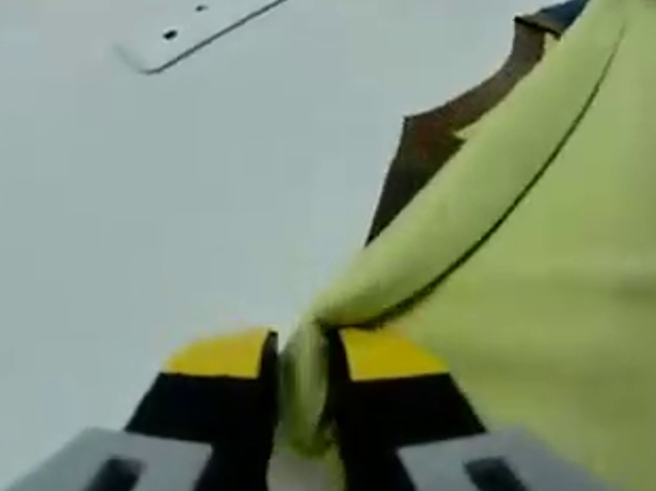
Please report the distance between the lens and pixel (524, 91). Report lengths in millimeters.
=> 172 millimeters
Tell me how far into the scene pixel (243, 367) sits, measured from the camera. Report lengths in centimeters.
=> 10.0 centimeters
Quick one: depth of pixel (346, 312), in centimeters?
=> 12.8 centimeters
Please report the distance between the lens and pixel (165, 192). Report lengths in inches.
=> 7.1 inches
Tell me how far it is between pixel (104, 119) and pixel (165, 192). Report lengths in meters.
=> 0.076 meters
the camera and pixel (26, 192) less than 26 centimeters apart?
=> yes
